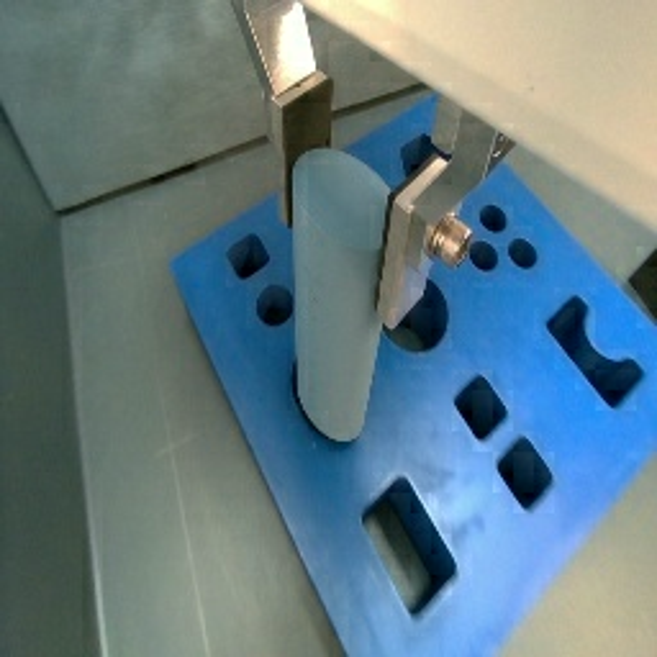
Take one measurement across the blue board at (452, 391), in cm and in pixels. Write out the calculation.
Real size ~ 23.3 cm
Edge pixels: (267, 477), (633, 308)
Apparent size = sqrt((633 - 267)**2 + (477 - 308)**2) = 403 px
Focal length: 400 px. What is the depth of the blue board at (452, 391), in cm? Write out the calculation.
Distance = focal length * real size / apparent size = 400 * 23.3 / 403 = 23.1 cm
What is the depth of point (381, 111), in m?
0.385
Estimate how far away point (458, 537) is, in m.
0.195
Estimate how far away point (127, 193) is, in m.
0.339
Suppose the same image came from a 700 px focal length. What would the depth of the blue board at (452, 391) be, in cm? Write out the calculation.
Distance = focal length * real size / apparent size = 700 * 23.3 / 403 = 40.5 cm
